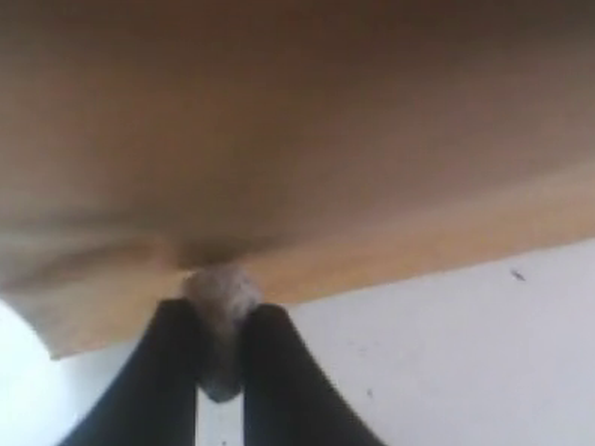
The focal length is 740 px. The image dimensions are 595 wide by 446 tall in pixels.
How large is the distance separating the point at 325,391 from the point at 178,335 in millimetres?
22

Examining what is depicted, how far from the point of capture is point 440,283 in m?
0.176

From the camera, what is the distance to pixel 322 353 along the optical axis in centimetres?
16.9

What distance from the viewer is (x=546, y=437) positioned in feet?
0.564

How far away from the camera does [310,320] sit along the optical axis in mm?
170

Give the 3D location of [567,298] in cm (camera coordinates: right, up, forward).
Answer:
(6.1, -1.7, 17.9)

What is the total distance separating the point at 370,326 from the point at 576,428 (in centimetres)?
4.9

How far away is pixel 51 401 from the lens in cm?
15.9

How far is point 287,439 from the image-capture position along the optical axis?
0.081 meters

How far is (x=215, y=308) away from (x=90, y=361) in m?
0.061

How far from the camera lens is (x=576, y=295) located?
0.179 metres

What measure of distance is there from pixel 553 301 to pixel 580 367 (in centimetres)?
1.5

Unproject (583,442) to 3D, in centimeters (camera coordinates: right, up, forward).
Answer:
(6.2, -4.7, 17.3)

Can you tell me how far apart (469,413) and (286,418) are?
0.315ft

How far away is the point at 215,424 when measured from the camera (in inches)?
3.34

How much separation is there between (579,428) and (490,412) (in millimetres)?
19

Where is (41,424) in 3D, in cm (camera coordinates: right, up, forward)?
(-5.5, -4.3, 15.8)

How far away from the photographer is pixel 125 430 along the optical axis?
0.083 metres
